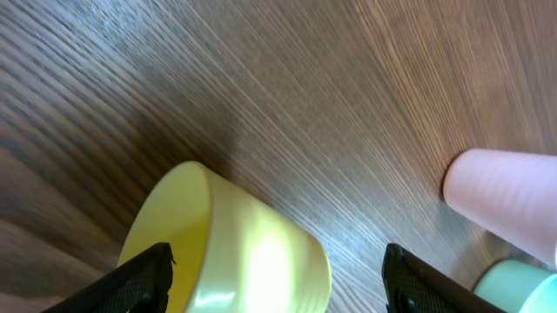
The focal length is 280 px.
larger camera distance the surface at (x=448, y=50) or the surface at (x=410, y=222)	The surface at (x=410, y=222)
larger camera distance the surface at (x=361, y=195) or the surface at (x=259, y=73)	The surface at (x=361, y=195)
the surface at (x=302, y=73) camera range	15.9 cm
